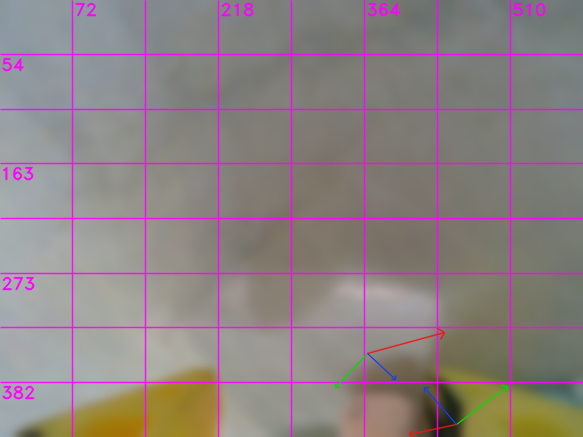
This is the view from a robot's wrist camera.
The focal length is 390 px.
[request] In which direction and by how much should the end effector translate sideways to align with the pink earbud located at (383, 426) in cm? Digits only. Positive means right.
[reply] 1.5
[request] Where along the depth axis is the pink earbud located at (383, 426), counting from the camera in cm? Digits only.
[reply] 9.4
